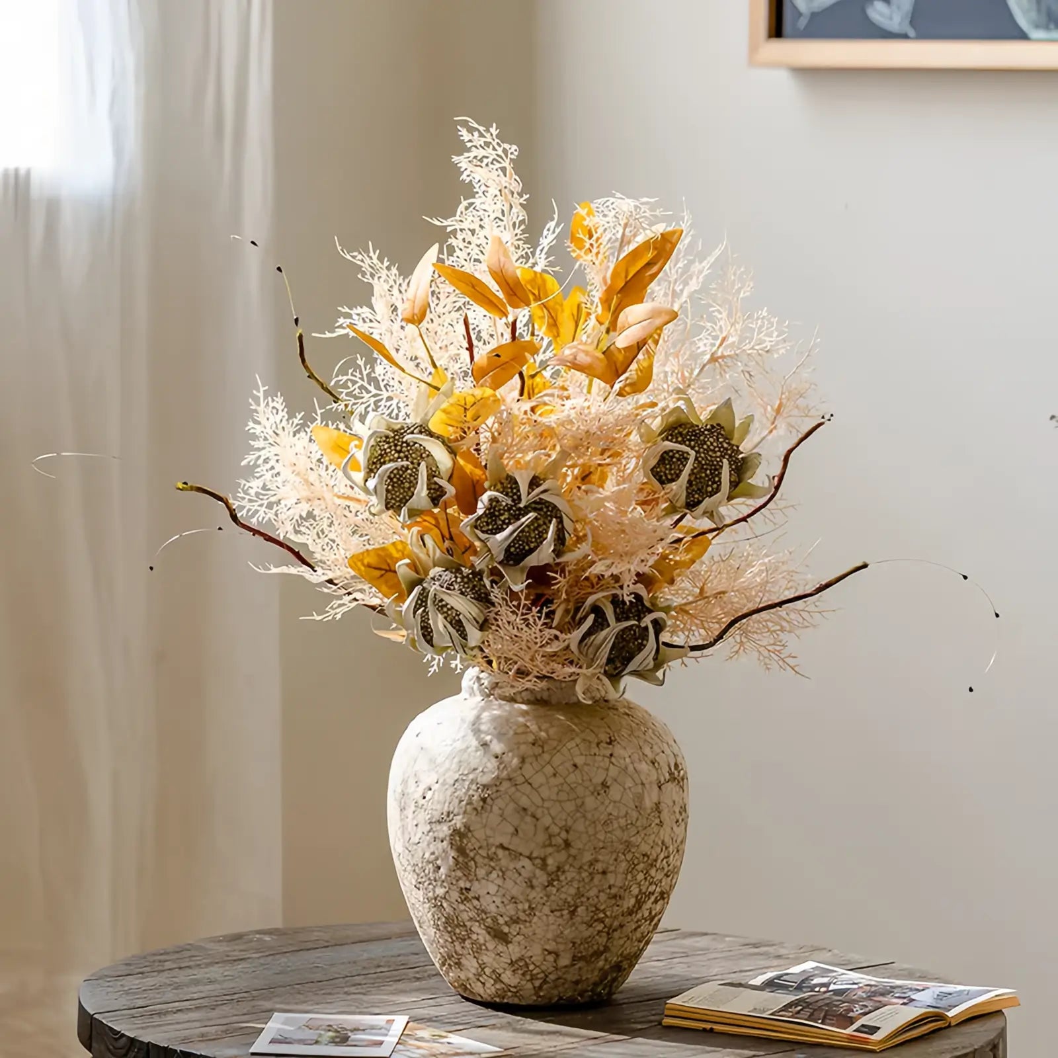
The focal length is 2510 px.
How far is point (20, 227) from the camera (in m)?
2.695
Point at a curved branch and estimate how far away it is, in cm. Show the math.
Pixel: (770, 606)
Edge pixels: (662, 645), (867, 564)
Apparent size = sqrt((867 - 662)**2 + (645 - 564)**2) = 220 px
Physical size ~ 19.2 cm
Depth = focal length * physical size / apparent size = 2510 * 19.2 / 220 = 219.1 cm
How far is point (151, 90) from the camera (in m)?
2.806
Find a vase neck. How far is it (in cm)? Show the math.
Pixel: (520, 690)
Edge pixels: (463, 682), (615, 697)
Apparent size = sqrt((615 - 463)**2 + (697 - 682)**2) = 153 px
Physical size ~ 13.3 cm
Depth = focal length * physical size / apparent size = 2510 * 13.3 / 153 = 218.2 cm
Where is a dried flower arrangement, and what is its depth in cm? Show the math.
Pixel: (544, 451)
Edge pixels: (253, 424), (782, 472)
Apparent size = sqrt((782 - 253)**2 + (472 - 424)**2) = 531 px
Physical size ~ 45.5 cm
Depth = focal length * physical size / apparent size = 2510 * 45.5 / 531 = 215.1 cm
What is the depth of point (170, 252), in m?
2.844
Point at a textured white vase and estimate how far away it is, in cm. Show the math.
Pixel: (537, 841)
Edge pixels: (525, 701), (547, 1003)
Apparent size = sqrt((547 - 525)**2 + (1003 - 701)**2) = 303 px
Physical size ~ 25.7 cm
Depth = focal length * physical size / apparent size = 2510 * 25.7 / 303 = 212.9 cm
